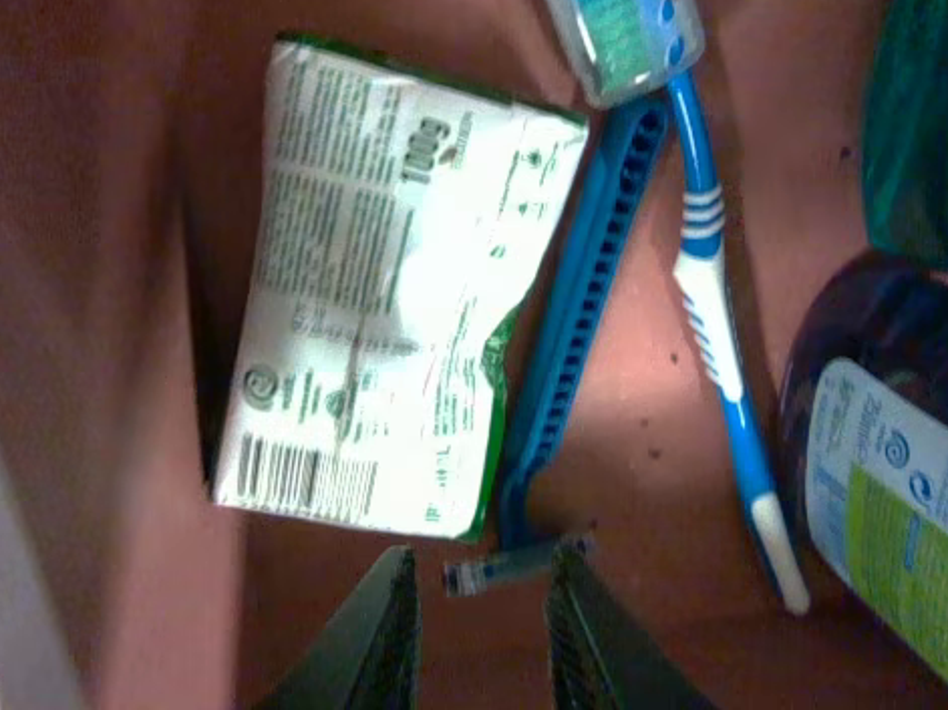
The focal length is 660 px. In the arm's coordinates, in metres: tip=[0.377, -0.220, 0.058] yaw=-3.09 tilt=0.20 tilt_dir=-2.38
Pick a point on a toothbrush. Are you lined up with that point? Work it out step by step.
Toothbrush: pixel (628, 27)
Where the gripper would land: (457, 469)
Gap right in the picture ≈ 0.034 m
Gap up in the picture ≈ 0.080 m
Picture right, in the arm's axes = (cos(yaw), sin(yaw)) = (cos(-3.09), sin(-3.09)) = (-0.999, -0.052)
Picture up, in the arm's axes = (-sin(yaw), cos(yaw)) = (0.052, -0.999)
Move = gap right * picture right + gap up * picture up = 0.034 * (-0.999, -0.052) + 0.080 * (0.052, -0.999) = (-0.030, -0.082) m
New position = tip + move = (0.377, -0.220) + (-0.030, -0.082) = (0.347, -0.302) m
Length of the move = sqrt((-0.030)^2 + (-0.082)^2) = 0.087 m
Lined up (within 0.02 m)? 0.087 >= 0.02, so no
